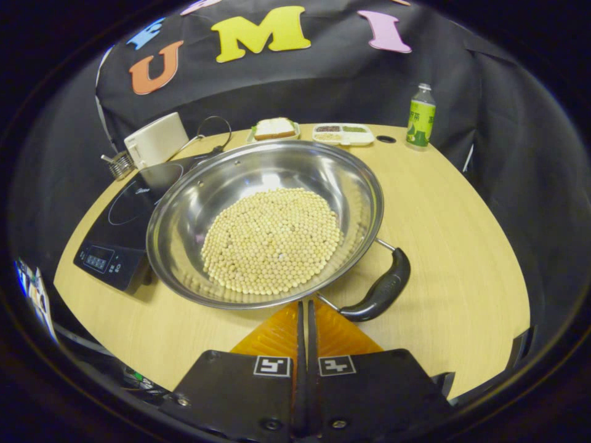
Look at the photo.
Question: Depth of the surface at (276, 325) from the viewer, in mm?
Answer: Roughly 106 millimeters from the viewpoint.

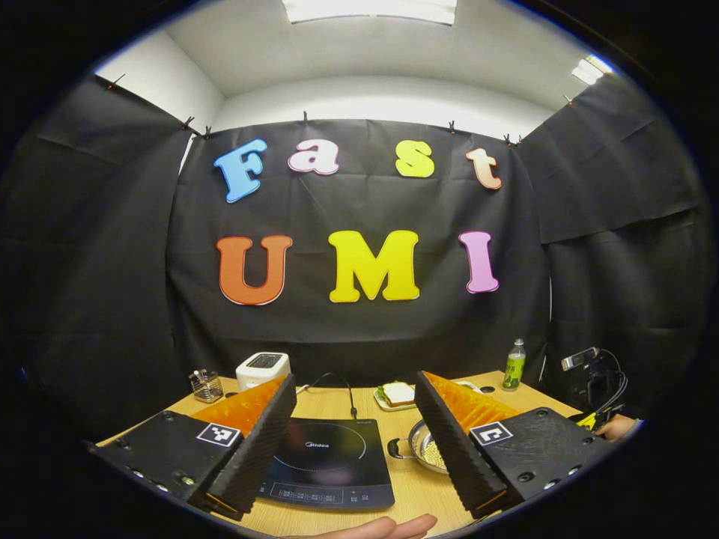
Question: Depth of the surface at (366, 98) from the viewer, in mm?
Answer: Roughly 1353 millimeters from the viewpoint.

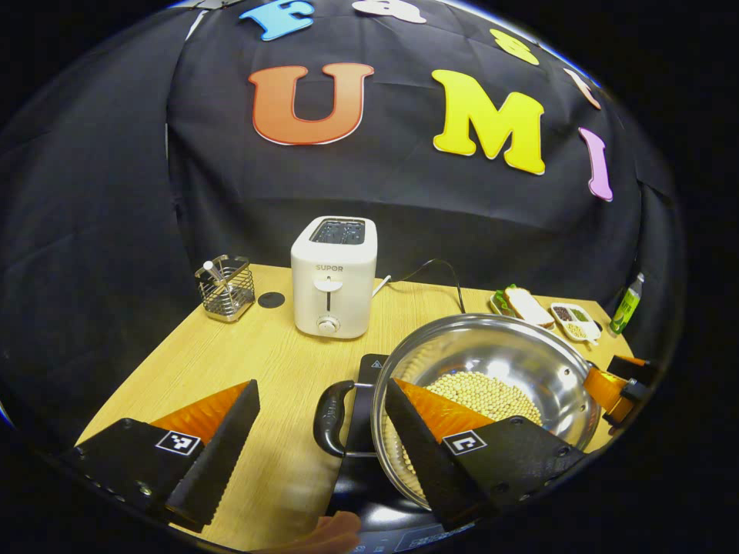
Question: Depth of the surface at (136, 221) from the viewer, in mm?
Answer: Roughly 377 millimeters from the viewpoint.

